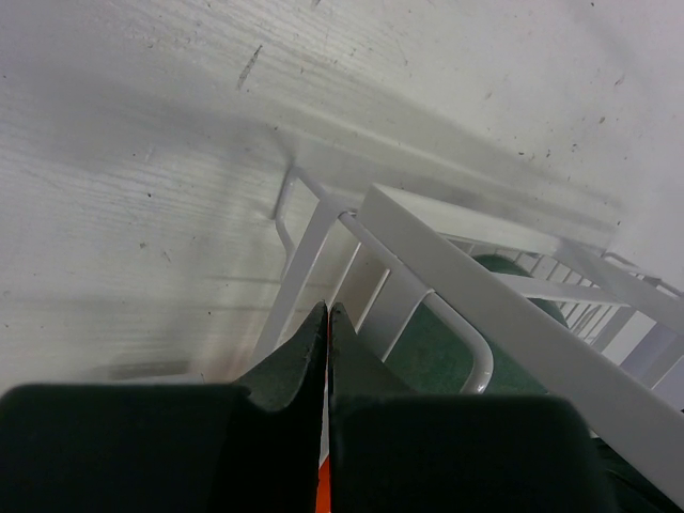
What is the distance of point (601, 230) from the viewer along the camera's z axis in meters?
0.404

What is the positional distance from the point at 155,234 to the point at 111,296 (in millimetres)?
37

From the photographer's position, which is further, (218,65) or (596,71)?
(596,71)

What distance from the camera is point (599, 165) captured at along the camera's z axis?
1.107 feet

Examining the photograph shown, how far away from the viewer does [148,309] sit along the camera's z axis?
20.5 centimetres

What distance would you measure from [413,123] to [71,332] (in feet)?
0.650

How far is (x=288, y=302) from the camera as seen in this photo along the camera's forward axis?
0.620 feet

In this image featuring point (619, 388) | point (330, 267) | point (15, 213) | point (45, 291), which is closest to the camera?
point (619, 388)

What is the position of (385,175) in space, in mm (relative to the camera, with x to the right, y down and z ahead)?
(20, -47, 233)

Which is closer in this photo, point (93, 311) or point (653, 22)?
point (93, 311)

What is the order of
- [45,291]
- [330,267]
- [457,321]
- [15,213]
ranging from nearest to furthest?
[457,321] < [15,213] < [45,291] < [330,267]

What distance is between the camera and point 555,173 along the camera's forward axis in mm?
313

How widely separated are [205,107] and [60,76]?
0.160 ft

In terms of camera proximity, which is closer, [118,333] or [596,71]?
[118,333]

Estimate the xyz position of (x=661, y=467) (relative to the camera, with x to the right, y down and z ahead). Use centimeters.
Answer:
(6.8, 4.6, 9.0)

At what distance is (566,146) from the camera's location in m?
0.302

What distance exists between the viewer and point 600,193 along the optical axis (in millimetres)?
364

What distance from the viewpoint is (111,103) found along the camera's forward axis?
0.151 meters

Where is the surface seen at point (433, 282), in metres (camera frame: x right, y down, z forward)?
(0.026, 0.007, 0.131)

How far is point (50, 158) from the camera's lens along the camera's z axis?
0.151m

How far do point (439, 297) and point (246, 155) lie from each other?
111 mm

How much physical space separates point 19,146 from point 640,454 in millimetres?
207

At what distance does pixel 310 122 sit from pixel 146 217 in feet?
0.278
